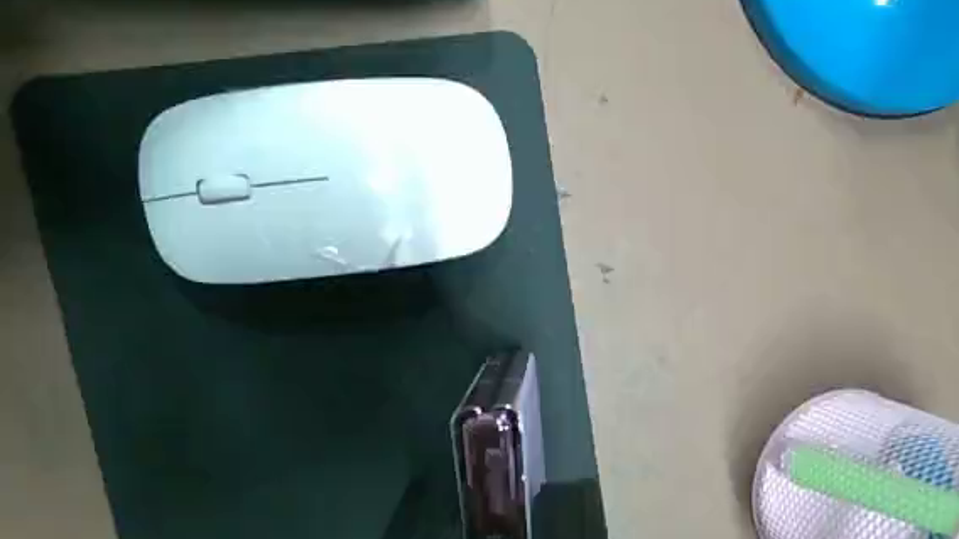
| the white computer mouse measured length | 111 mm |
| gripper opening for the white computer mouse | 56 mm |
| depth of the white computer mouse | 193 mm |
